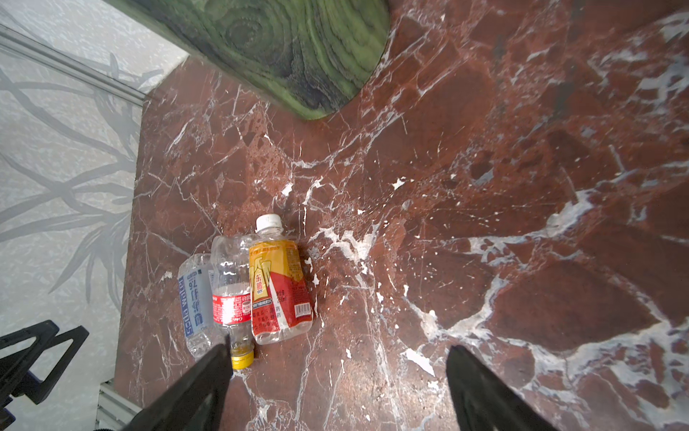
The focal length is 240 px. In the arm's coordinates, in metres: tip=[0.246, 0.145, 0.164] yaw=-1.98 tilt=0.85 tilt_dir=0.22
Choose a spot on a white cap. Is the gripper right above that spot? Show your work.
White cap: at (269, 222)
Going straight down, the gripper lands at: (429, 304)
Gap right in the image ~ -0.170 m
Gap up in the image ~ 0.081 m
Image right, in the arm's axes = (cos(yaw), sin(yaw)) = (cos(-1.98), sin(-1.98)) = (-0.398, -0.917)
Image up, in the arm's axes = (-sin(yaw), cos(yaw)) = (0.917, -0.398)
Move = gap right * image right + gap up * image up = -0.170 * (-0.398, -0.917) + 0.081 * (0.917, -0.398) = (0.142, 0.124) m
Target = tip + move = (0.246, 0.145) + (0.142, 0.124) = (0.388, 0.269) m
Distance to move = sqrt(0.142**2 + 0.124**2) = 0.189 m
Lined up (within 0.02 m)? 0.189 >= 0.02, so no
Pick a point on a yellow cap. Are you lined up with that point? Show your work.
Yellow cap: at (243, 361)
Going straight down, the gripper lands at: (429, 304)
Gap right in the image ~ -0.228 m
Gap up in the image ~ -0.078 m
Image right, in the arm's axes = (cos(yaw), sin(yaw)) = (cos(-1.98), sin(-1.98)) = (-0.398, -0.917)
Image up, in the arm's axes = (-sin(yaw), cos(yaw)) = (0.917, -0.398)
Move = gap right * image right + gap up * image up = -0.228 * (-0.398, -0.917) + (-0.078) * (0.917, -0.398) = (0.019, 0.240) m
Target = tip + move = (0.246, 0.145) + (0.019, 0.240) = (0.265, 0.385) m
Distance to move = sqrt(0.019**2 + 0.240**2) = 0.241 m
Lined up (within 0.02 m)? 0.241 >= 0.02, so no
